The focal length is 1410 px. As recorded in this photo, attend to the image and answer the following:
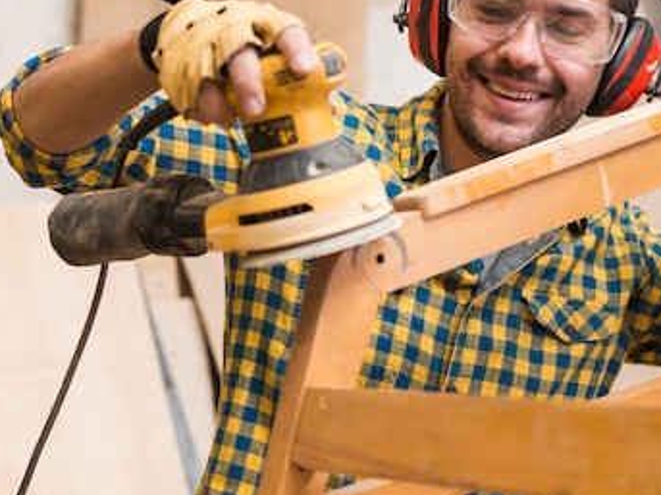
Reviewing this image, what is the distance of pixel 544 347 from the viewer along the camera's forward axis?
1863mm

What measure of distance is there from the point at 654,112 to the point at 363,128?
470 mm

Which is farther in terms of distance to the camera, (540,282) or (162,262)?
(162,262)

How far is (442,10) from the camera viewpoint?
6.04ft

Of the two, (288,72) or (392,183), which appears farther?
(392,183)

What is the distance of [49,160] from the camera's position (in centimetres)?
161

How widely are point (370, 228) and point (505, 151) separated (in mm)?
672

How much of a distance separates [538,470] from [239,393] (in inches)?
32.1

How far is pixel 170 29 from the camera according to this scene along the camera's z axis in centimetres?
126

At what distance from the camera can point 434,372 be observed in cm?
181

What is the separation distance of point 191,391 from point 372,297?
189 cm

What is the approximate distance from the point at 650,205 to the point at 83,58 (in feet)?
7.70

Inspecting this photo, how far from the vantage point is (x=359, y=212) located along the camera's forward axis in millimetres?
1203

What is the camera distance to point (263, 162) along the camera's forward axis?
1.21 m

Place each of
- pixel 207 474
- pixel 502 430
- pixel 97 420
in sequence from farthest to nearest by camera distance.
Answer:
pixel 97 420 > pixel 207 474 > pixel 502 430

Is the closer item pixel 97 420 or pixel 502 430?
pixel 502 430

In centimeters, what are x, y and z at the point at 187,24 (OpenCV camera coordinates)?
(-13, -20, 124)

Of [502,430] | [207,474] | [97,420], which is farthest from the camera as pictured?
[97,420]

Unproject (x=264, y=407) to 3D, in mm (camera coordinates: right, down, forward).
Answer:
(-82, 200, 1766)

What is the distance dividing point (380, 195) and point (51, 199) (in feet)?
6.98

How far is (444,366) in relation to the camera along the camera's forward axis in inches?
71.1

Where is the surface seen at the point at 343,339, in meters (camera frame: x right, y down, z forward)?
(0.01, 0.08, 1.30)

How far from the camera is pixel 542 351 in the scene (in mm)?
1863
